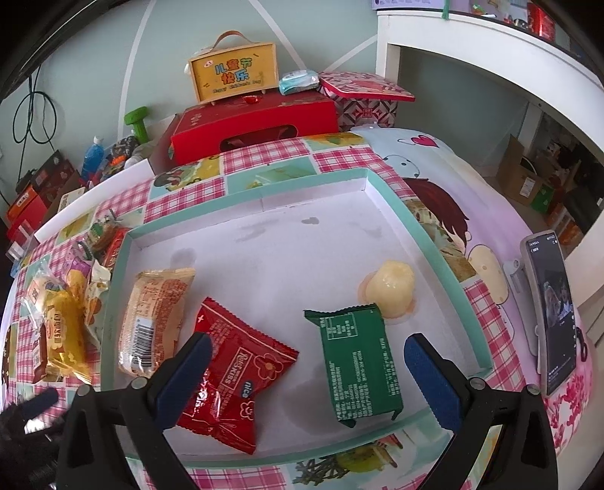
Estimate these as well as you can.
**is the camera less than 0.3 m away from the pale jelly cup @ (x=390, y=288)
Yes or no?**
Yes

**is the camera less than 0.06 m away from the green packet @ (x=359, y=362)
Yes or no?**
No

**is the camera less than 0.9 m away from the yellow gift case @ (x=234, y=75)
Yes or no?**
Yes

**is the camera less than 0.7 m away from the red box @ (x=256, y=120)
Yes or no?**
Yes

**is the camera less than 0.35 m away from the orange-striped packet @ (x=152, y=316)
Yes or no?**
Yes

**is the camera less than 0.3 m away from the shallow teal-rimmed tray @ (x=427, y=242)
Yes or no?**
Yes

